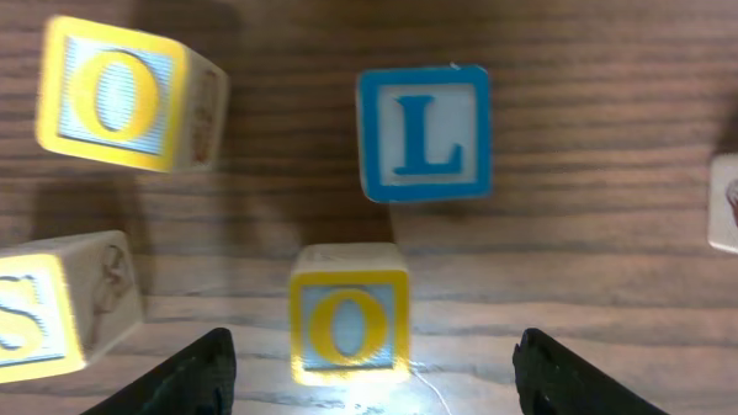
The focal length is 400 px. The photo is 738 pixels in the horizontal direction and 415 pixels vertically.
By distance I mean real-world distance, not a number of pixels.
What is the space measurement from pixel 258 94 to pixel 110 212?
0.06 meters

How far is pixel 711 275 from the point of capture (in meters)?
0.13

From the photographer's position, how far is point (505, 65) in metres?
0.12

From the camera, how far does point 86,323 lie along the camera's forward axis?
10.0 centimetres

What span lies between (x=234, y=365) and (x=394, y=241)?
5.8 cm

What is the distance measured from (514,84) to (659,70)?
1.85 inches

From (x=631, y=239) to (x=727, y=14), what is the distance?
7.5 centimetres

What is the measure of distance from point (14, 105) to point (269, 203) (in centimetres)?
7.8

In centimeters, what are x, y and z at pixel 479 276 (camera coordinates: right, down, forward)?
(3.6, 2.2, 13.0)

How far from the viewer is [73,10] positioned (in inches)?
4.48

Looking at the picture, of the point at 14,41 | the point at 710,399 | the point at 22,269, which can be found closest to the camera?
the point at 22,269

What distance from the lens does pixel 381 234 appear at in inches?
4.97

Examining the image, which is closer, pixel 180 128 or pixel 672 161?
pixel 180 128

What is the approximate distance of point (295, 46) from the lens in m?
0.12

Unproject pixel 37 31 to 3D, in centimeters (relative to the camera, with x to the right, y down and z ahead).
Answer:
(-9.4, -5.0, 11.4)

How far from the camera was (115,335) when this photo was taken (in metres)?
0.11

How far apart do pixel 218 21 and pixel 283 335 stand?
3.83 inches

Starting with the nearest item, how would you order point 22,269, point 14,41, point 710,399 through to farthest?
point 22,269
point 14,41
point 710,399

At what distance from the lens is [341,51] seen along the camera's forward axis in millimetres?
119

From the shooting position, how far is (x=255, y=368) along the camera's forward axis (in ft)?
0.43

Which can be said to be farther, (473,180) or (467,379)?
(467,379)

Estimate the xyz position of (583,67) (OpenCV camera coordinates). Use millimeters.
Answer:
(66, -43, 123)
